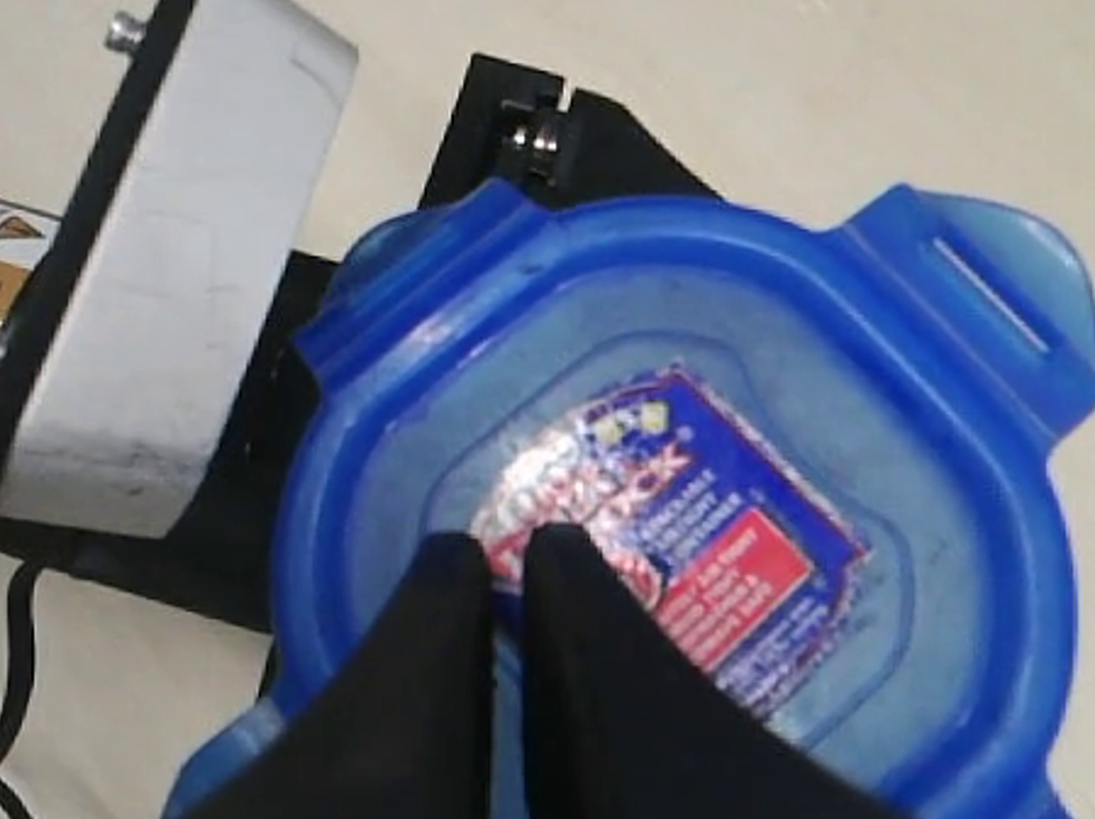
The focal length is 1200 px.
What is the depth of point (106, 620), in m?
0.32
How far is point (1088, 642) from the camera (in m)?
0.29
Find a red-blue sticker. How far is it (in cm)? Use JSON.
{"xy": [737, 556], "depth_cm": 13.4}
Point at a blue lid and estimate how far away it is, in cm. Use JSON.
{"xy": [796, 427], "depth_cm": 13.9}
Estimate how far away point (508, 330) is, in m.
0.14
